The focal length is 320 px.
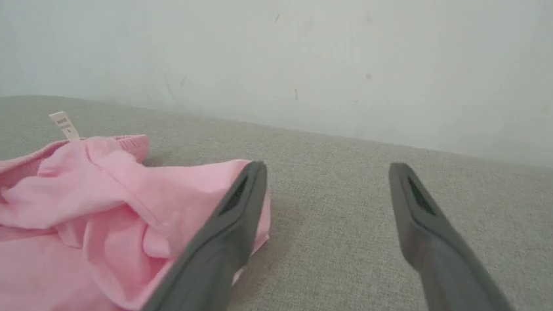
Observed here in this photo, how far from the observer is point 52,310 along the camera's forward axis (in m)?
0.191

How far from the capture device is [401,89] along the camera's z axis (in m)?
0.491

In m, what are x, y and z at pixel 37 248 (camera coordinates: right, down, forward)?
(-0.145, 0.057, 0.224)

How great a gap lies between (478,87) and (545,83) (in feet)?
0.299

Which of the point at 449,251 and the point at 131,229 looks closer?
the point at 449,251

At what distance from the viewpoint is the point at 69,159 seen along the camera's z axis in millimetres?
251

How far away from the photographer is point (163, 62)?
0.640 meters

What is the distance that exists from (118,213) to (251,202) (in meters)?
0.143

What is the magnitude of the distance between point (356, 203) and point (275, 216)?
72 mm

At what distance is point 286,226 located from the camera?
0.266 m

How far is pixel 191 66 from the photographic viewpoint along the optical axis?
0.622 meters

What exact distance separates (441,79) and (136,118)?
17.69 inches

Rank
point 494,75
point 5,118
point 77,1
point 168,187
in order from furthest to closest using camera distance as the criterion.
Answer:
point 77,1
point 5,118
point 494,75
point 168,187

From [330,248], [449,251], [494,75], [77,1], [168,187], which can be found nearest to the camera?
[449,251]

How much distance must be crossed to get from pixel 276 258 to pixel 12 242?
16.7 centimetres

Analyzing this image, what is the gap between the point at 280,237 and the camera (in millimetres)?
256

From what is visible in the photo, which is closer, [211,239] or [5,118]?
[211,239]

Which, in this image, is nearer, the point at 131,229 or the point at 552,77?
the point at 131,229

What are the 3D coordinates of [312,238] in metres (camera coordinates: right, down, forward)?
(0.028, 0.064, 0.254)

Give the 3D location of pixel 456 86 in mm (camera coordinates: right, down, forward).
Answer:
(275, -104, 455)

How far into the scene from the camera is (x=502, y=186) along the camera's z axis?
12.25 inches

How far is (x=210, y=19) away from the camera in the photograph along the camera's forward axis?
21.78 inches

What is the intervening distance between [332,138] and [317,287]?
0.231 m
